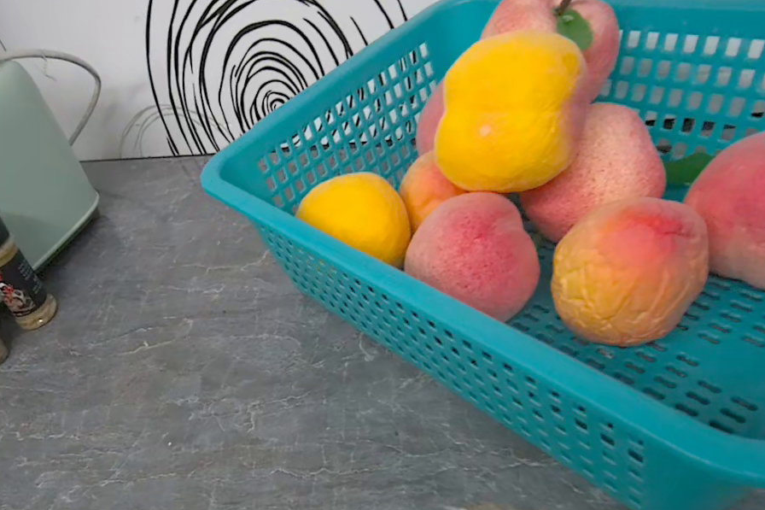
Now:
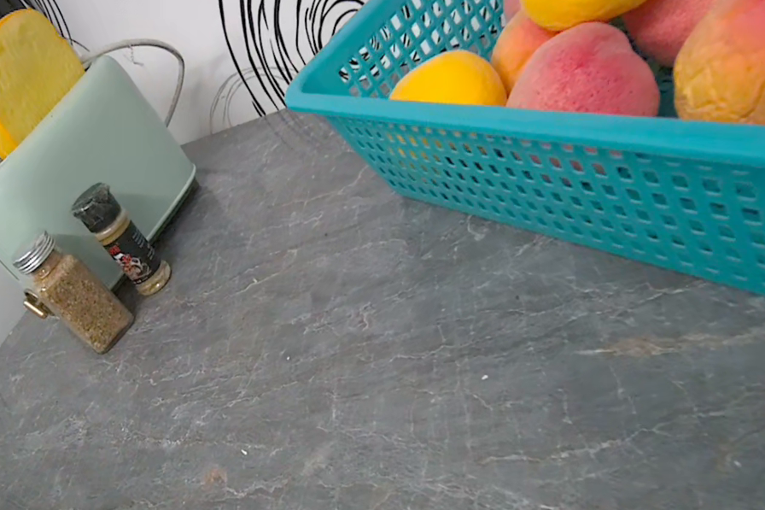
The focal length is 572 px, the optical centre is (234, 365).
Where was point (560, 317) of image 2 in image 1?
[433, 465]
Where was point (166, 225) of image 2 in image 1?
[57, 253]
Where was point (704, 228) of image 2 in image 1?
[566, 431]
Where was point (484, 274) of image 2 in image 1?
[369, 400]
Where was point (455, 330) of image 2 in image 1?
[337, 454]
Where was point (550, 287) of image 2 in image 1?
[427, 430]
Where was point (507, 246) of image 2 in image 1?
[393, 375]
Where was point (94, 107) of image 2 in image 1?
out of view
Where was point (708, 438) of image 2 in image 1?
out of view
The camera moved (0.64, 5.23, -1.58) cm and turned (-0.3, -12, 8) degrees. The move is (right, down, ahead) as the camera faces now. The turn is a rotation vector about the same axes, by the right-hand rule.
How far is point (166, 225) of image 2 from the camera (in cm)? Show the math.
Match in image 1: (57, 253)
Lens distortion: small, but non-square pixels can throw off triangulation
Depth ≈ 63.8 cm
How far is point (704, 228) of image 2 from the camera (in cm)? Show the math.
Match in image 1: (566, 431)
Lens distortion: small, but non-square pixels can throw off triangulation
Depth ≈ 22.6 cm
